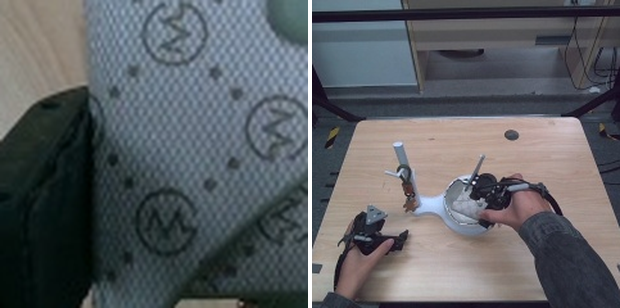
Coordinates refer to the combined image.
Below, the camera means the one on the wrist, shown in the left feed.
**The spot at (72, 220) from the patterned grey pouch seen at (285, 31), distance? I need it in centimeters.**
Straight line: 3 cm.

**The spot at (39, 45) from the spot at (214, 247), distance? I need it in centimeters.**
Straight line: 15 cm.

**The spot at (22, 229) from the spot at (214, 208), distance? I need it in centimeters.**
Straight line: 2 cm.

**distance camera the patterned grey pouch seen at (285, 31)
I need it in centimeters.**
Estimated at 7 cm.

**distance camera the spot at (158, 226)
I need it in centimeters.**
Roughly 8 cm from the viewpoint.

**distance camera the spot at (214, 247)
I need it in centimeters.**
Looks like 8 cm.

